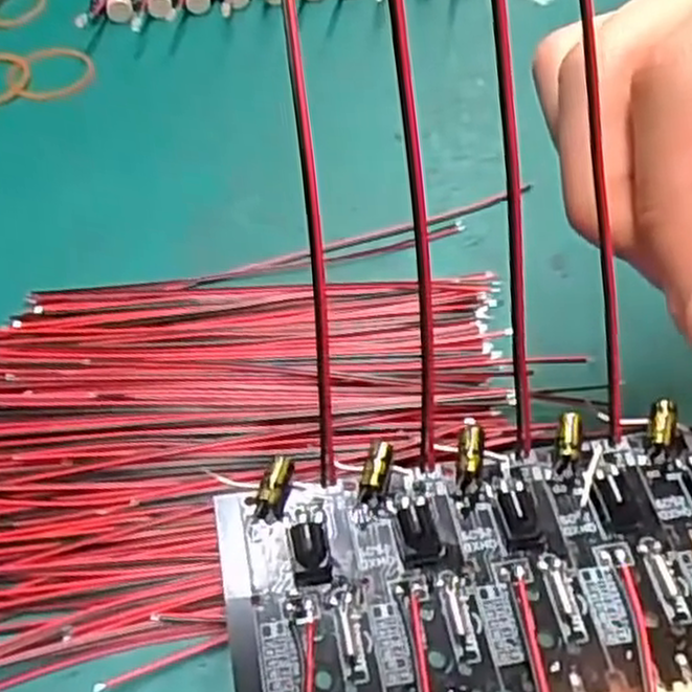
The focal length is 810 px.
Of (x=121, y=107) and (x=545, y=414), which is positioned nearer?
(x=545, y=414)

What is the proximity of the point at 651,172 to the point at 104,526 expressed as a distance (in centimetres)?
13.9

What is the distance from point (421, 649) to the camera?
0.112 meters

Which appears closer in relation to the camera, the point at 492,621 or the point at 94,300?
the point at 492,621

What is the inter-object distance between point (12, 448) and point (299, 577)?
0.109m

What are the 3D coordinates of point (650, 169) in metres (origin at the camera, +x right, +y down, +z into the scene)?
(0.048, -0.028, 0.130)

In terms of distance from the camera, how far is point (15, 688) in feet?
0.559

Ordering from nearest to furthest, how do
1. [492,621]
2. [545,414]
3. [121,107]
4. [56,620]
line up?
[492,621]
[56,620]
[545,414]
[121,107]

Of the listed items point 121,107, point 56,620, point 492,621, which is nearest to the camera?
point 492,621

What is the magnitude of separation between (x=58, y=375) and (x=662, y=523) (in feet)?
0.487

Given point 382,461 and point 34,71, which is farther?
point 34,71

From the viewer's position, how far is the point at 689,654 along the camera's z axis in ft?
0.374

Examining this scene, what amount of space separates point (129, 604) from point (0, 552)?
0.034 m

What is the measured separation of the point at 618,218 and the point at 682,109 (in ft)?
0.069

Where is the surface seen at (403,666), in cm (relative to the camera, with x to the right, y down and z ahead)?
(0.8, 4.4, 11.1)

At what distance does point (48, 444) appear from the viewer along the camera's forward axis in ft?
0.643

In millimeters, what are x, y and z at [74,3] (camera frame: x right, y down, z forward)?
(-115, -145, 342)

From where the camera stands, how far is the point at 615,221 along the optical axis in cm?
14.0

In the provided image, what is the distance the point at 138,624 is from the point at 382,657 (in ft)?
0.276

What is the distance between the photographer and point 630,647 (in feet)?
0.375

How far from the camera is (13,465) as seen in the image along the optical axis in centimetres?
19.4

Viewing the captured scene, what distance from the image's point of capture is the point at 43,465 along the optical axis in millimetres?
194

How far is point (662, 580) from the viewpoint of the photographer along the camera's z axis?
0.120m
